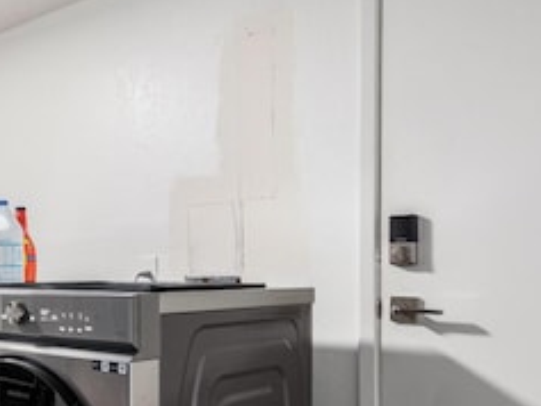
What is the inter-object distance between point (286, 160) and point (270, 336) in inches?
25.3

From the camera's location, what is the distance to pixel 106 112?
2470 millimetres

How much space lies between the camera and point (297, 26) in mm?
2114

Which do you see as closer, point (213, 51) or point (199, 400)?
point (199, 400)

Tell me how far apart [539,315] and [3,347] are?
1.25m

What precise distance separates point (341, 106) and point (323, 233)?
1.18 ft

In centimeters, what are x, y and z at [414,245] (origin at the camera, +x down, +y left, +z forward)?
(12, -35, 187)

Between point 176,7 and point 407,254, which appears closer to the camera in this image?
point 407,254

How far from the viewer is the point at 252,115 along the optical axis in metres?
2.16

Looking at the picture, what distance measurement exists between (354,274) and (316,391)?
0.35 m

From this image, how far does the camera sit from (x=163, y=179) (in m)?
2.32

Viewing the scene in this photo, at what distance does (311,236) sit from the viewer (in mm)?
2023

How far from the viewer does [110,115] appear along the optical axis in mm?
2459

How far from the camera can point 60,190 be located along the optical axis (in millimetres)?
2580

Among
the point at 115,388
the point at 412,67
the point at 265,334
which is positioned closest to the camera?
the point at 115,388

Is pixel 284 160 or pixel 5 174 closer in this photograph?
pixel 284 160

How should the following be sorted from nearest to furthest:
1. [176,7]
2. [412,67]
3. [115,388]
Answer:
[115,388] < [412,67] < [176,7]

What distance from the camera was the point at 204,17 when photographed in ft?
7.52

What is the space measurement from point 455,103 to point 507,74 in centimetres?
13

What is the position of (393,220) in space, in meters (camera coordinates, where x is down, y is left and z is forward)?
(0.05, -0.30, 1.89)

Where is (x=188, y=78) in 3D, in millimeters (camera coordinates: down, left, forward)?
(-415, 290, 2296)

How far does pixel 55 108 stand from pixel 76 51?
0.77 ft

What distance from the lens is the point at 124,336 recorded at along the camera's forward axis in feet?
3.81
